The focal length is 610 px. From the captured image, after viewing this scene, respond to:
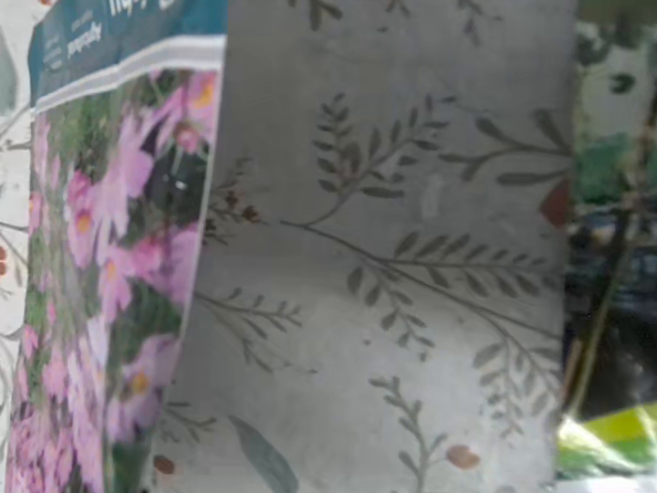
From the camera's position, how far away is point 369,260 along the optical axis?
0.168 meters

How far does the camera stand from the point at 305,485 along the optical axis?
0.183m

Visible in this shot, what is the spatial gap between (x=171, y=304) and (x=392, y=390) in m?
0.104

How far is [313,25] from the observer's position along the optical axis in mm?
163

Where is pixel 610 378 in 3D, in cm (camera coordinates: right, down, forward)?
(5.4, 2.5, 15.6)

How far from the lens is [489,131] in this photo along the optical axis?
15.6 centimetres

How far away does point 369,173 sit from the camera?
0.165 metres

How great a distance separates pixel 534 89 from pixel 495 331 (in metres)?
0.052

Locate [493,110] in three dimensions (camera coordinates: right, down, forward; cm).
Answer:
(3.4, -2.9, 15.5)

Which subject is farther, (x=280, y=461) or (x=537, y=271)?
(x=280, y=461)

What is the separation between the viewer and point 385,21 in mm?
158

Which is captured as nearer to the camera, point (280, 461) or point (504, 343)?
point (504, 343)

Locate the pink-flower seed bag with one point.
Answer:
(123, 226)

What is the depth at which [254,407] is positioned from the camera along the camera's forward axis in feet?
0.603

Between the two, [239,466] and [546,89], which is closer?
[546,89]

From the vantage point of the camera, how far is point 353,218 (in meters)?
0.168
